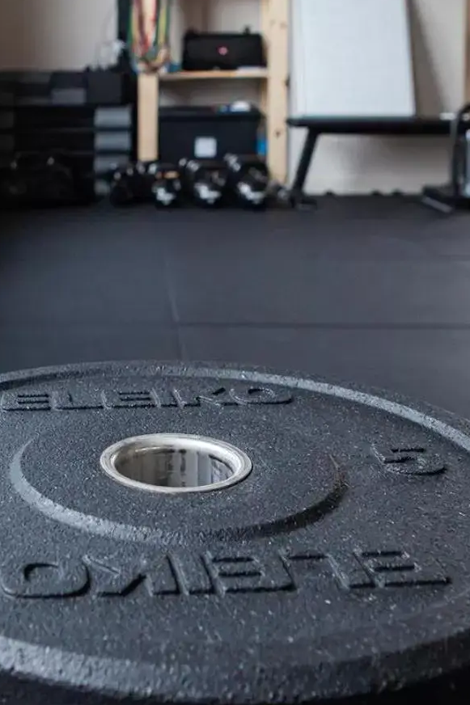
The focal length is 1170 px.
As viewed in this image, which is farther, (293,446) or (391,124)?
(391,124)

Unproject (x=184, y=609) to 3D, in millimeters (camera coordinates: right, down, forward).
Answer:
(-22, 115, 520)

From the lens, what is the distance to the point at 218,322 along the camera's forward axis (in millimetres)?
2851

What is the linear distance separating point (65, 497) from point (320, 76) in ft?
21.3

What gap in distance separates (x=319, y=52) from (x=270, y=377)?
20.5 feet

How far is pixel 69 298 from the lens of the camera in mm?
3231

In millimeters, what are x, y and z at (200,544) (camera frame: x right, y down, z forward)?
(-17, 95, 578)

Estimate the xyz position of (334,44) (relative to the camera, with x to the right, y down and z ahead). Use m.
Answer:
(0.59, -1.81, 6.88)

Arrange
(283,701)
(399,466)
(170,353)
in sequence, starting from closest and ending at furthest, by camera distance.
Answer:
(283,701), (399,466), (170,353)

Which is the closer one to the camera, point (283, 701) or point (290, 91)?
point (283, 701)

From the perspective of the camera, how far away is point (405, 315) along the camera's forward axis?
3.00 metres

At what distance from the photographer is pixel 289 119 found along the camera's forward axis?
6.51m

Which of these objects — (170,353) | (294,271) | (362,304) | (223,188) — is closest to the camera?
(170,353)

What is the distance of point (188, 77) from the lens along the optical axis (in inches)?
277

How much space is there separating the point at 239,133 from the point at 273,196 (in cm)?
77

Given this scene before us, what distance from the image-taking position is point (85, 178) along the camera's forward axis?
6750mm

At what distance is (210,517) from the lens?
23.7 inches

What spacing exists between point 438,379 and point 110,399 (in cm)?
152

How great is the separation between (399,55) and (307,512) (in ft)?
21.6

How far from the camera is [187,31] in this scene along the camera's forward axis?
7.26 meters

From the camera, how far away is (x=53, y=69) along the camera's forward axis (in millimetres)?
7442

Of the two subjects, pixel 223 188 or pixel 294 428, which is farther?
pixel 223 188

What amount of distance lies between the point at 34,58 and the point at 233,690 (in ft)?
24.3
